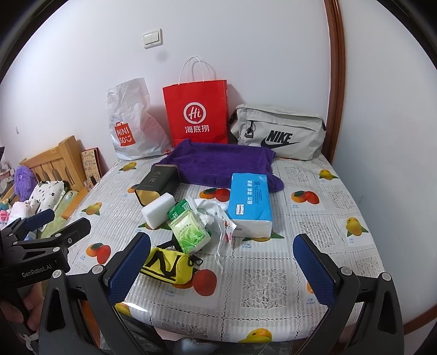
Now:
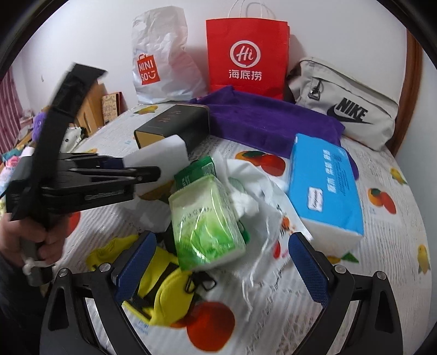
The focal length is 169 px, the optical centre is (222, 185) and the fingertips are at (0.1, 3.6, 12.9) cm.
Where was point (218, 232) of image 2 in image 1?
[197, 232]
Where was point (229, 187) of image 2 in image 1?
[198, 213]
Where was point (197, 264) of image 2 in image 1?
[191, 248]
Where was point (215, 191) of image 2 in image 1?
[191, 216]
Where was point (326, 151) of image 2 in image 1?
[249, 181]
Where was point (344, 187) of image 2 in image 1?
[258, 199]
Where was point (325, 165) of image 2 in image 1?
[247, 190]
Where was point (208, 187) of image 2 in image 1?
[188, 215]
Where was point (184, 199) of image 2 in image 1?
[177, 222]
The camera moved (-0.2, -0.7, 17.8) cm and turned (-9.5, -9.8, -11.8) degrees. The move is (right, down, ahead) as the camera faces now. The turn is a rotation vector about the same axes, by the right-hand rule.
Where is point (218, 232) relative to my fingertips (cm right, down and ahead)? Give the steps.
In image 1: (197, 232)
Lens distortion: small
With the camera's turn undone = (197, 232) rotated by (9.5, 9.8, 11.8) degrees = (220, 200)
Parallax in y = 200 - 232 = -32 px
Pixels from centre = 200 - 185 = 15 px
Depth = (focal length · move down - pixels from centre · move ahead) / parallax = (169 · (-0.7) - 15 · 17.8) / (-32) = (-118.3 - 267) / (-32) = -385.3 / (-32) = 12.0 cm
Right of the camera ≈ -0.3 cm
Down from the camera ≈ 3.5 cm
From the fingertips = (right, down, depth) - fingertips = (-0.3, 3.5, 12.0) - (0.1, 3.6, 12.9) = (-0.4, -0.1, -0.9) cm
Between the fingers? yes
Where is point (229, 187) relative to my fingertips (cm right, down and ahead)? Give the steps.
In image 1: (198, 213)
Lens distortion: small
With the camera's turn undone = (198, 213) rotated by (9.5, 9.8, 11.8) degrees = (225, 182)
Parallax in y = 182 - 187 = -5 px, too small to triangulate
Estimated depth ≈ 17.0 cm
Right of the camera = (x - centre x) · depth / focal length = (229 - 222) · 17.0 / 169 = 0.7 cm
Down from the camera = (y - centre y) · depth / focal length = (187 - 185) · 17.0 / 169 = 0.2 cm
From the fingertips = (right, down, depth) - fingertips = (0.7, 0.2, 17.0) - (0.1, 3.6, 12.9) = (0.6, -3.4, 4.1) cm
Between the fingers? no
